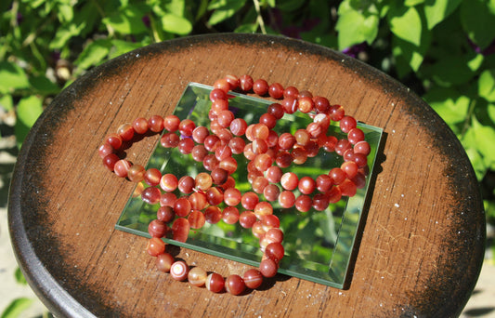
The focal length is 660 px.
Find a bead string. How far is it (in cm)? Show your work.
Pixel: (225, 165)
Edge pixels: (143, 200), (362, 133)
Apparent size = sqrt((362 - 143)^2 + (200 - 133)^2) = 229 px
Real size ≈ 13.0 cm
Distance from the camera = focal length * real size / apparent size = 660 * 13.0 / 229 = 37.5 cm
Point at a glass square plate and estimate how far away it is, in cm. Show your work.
Pixel: (301, 230)
Edge pixels: (152, 153), (355, 237)
Apparent size = sqrt((355 - 152)^2 + (237 - 153)^2) = 220 px
Real size ≈ 12.0 cm
Distance from the camera = focal length * real size / apparent size = 660 * 12.0 / 220 = 36.0 cm
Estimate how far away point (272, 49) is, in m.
0.433
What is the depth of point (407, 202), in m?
0.365
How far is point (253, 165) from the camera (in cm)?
38.6
